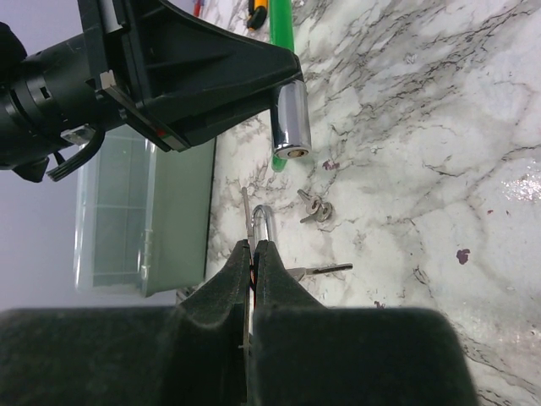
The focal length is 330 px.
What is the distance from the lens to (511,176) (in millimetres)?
174

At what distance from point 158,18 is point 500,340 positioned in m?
0.261

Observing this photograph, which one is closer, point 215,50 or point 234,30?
point 215,50

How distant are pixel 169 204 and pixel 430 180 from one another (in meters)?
0.444

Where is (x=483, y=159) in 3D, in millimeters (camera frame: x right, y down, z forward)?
(120, -26, 187)

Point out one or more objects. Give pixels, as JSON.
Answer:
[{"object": "key", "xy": [248, 211]}]

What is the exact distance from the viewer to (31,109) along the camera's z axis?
0.190 metres

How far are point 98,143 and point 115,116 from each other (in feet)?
0.064

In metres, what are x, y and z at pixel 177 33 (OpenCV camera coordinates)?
(-0.056, -0.100, 0.191)

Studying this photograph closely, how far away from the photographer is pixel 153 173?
0.534 m

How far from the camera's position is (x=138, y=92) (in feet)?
0.560

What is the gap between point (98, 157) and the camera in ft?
1.689

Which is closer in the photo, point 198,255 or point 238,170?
point 238,170

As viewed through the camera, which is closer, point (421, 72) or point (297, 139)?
point (297, 139)

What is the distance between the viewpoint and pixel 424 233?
0.716 feet

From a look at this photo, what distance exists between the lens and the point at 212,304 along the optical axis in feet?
0.257

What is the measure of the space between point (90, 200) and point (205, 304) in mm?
521

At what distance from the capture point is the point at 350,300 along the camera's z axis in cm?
27.8
